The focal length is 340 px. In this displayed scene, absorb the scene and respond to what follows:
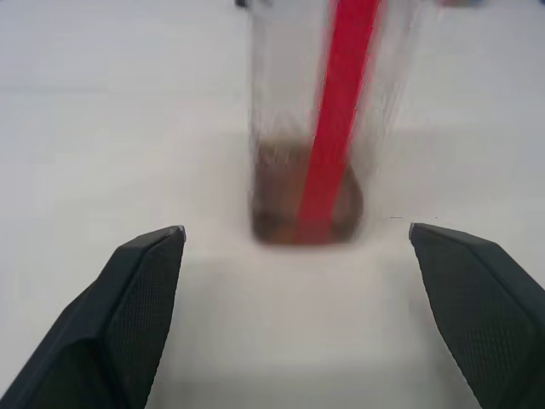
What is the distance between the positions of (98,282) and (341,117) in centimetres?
6.9

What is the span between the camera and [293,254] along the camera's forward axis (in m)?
0.123

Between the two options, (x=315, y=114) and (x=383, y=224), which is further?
(x=383, y=224)

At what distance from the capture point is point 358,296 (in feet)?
0.365

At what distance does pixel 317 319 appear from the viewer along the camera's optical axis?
10.7 centimetres

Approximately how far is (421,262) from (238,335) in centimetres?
5.6

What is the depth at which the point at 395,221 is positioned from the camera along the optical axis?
0.433 feet

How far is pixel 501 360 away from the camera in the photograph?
0.209ft

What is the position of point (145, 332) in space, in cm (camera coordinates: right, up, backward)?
(-2.7, -2.7, -7.0)

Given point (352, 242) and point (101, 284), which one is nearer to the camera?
point (101, 284)

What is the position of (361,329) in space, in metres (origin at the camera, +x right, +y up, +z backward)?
(0.027, -0.038, -0.103)

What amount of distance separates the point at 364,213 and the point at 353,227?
0.033 feet

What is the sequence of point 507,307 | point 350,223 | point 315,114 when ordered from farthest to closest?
point 350,223
point 315,114
point 507,307

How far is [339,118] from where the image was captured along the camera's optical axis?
0.292ft

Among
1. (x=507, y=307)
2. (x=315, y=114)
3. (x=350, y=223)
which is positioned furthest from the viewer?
(x=350, y=223)

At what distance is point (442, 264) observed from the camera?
8.5 centimetres

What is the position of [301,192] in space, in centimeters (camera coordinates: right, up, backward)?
(0.9, 0.4, -11.0)

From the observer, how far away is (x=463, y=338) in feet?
0.248

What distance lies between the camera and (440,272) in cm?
8.6

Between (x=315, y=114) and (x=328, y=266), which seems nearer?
(x=315, y=114)

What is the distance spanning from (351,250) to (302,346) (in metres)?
0.040

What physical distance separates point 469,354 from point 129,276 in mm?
75
